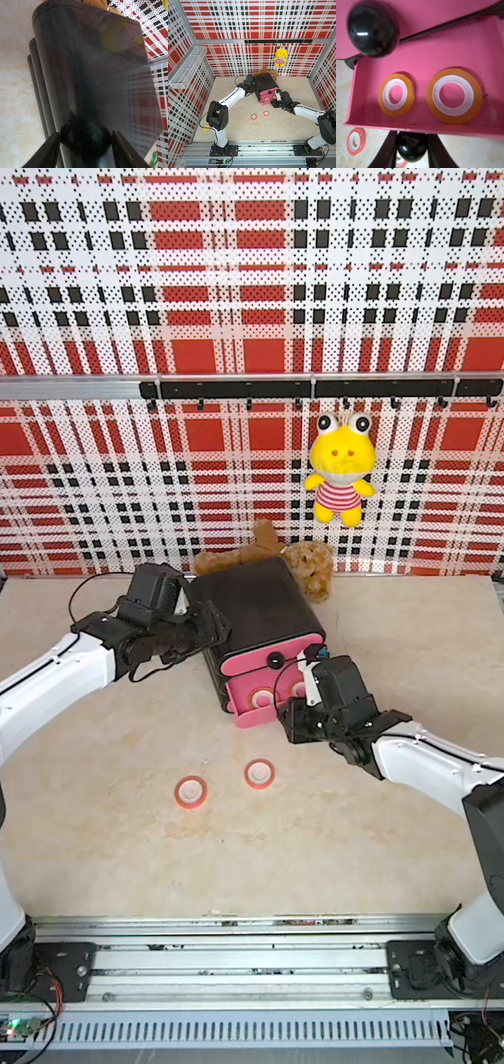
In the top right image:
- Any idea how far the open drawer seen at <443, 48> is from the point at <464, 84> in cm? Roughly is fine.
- 5 cm
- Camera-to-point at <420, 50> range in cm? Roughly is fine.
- 13 cm
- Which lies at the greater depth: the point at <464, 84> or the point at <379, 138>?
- the point at <379, 138>
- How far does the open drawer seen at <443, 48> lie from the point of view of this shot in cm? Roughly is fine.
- 12 cm
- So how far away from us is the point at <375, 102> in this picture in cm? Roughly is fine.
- 13 cm
